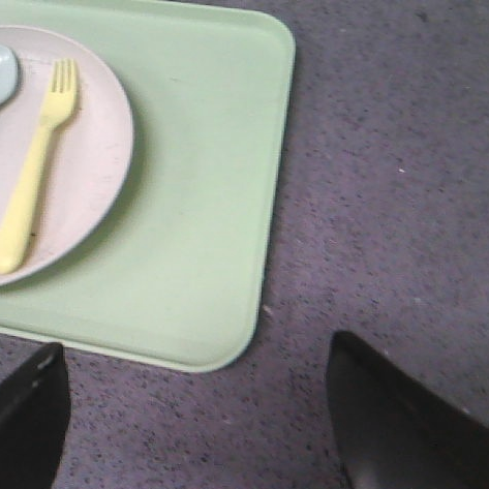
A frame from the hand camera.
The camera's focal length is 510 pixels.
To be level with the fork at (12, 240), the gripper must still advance 19.0 cm.
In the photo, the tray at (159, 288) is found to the left of the gripper.
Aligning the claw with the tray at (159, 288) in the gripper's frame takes 2.5 cm to the left and 6.7 cm down.
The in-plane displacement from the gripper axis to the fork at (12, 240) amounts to 11.4 cm to the left and 4.0 cm down.
